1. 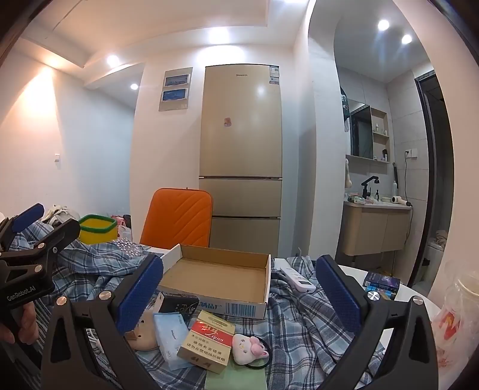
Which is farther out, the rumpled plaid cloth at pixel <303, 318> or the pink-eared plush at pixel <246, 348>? The rumpled plaid cloth
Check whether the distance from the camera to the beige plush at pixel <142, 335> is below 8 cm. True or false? False
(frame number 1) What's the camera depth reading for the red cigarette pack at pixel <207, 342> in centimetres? 17.1 cm
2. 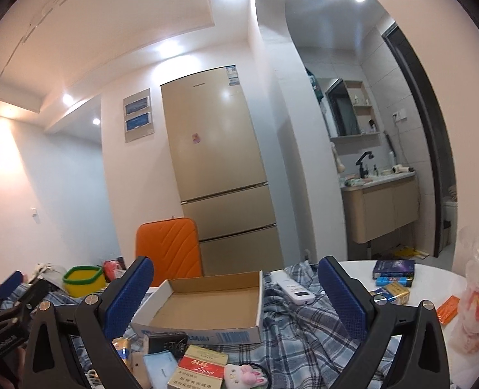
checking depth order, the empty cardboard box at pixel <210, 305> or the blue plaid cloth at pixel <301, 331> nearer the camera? The blue plaid cloth
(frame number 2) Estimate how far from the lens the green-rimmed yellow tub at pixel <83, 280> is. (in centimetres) 37.7 cm
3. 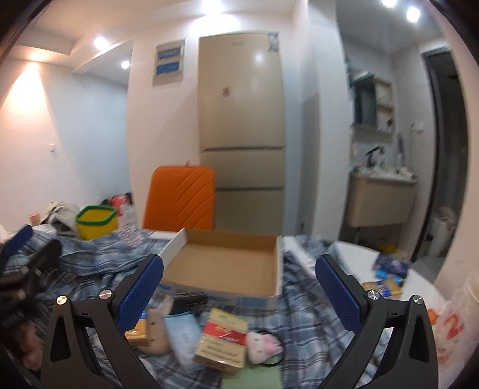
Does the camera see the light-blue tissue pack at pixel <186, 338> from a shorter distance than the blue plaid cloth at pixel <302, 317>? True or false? True
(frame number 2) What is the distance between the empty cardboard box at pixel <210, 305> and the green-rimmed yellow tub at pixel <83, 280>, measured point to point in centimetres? 36.6 cm
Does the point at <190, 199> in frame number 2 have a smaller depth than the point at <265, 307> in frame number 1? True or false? False
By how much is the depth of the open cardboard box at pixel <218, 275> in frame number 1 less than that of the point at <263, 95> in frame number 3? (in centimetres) 55.1 cm
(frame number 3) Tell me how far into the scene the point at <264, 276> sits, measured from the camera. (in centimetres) 34.6 cm
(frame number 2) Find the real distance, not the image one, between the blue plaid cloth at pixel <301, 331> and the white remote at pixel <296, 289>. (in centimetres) 10.5 cm
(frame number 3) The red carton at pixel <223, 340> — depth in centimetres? 17.8 cm
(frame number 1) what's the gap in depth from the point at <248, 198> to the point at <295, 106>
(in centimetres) 40.1 cm
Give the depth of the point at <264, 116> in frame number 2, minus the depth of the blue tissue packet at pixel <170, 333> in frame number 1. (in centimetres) 146.1 cm
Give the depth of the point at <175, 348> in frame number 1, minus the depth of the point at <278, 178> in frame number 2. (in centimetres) -149.3 cm
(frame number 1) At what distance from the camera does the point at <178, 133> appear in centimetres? 161.2 cm
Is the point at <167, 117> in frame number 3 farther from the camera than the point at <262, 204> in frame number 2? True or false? True
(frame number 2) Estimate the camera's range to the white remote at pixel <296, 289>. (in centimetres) 34.0 cm
